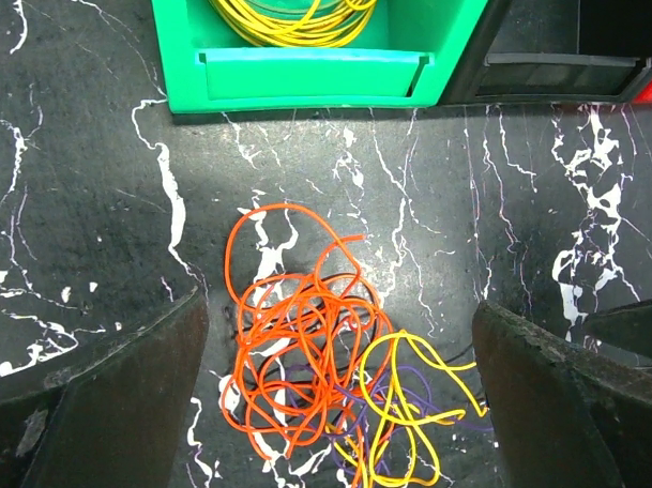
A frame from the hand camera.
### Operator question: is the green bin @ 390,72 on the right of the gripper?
Yes

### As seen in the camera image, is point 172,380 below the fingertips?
Yes

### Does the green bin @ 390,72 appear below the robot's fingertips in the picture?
No

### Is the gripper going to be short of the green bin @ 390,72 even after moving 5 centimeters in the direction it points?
Yes

